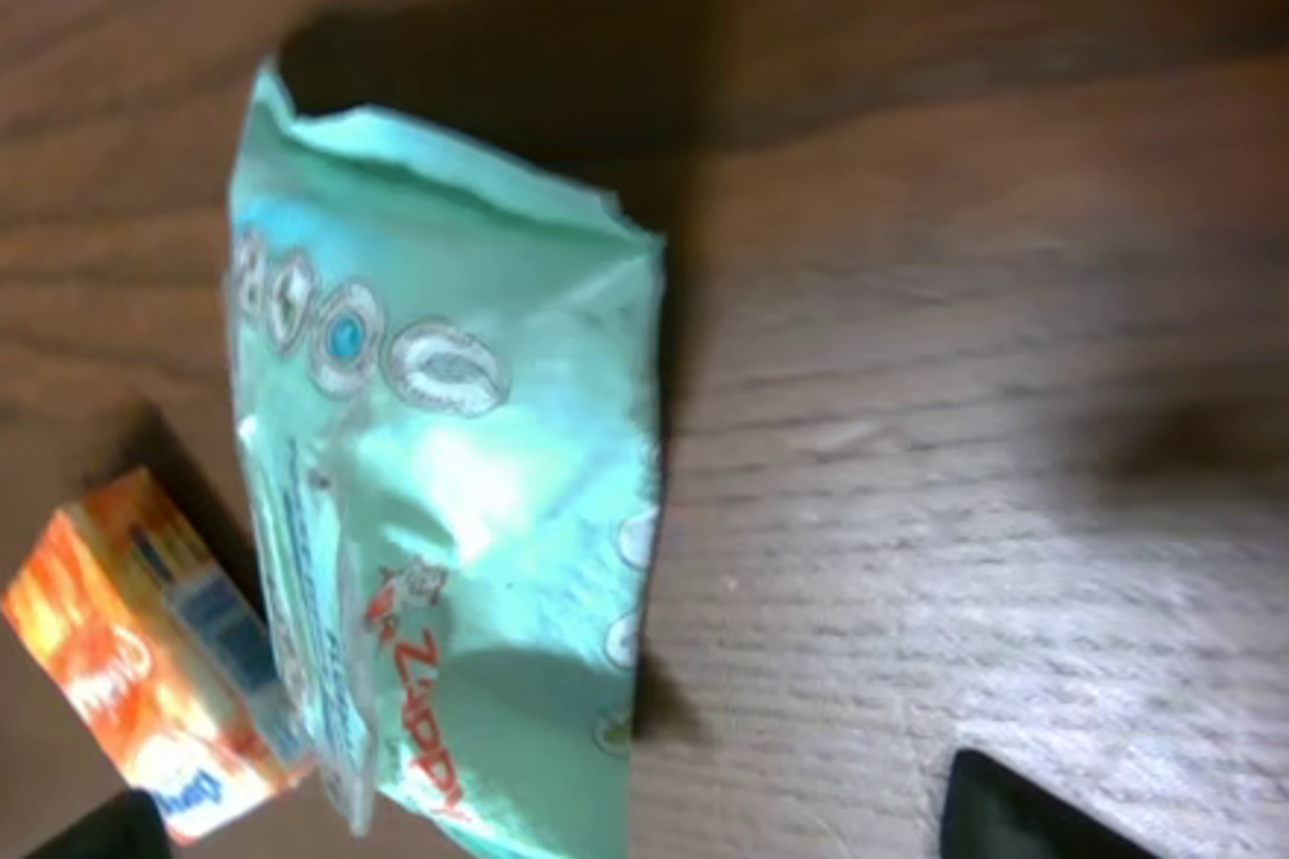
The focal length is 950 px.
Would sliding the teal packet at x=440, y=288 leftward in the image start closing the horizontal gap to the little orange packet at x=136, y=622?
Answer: yes
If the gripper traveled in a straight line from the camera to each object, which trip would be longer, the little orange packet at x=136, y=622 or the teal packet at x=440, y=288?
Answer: the little orange packet
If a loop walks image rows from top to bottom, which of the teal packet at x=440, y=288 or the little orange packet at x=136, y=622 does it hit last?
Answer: the little orange packet
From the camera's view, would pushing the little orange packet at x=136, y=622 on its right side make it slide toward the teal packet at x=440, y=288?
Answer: no
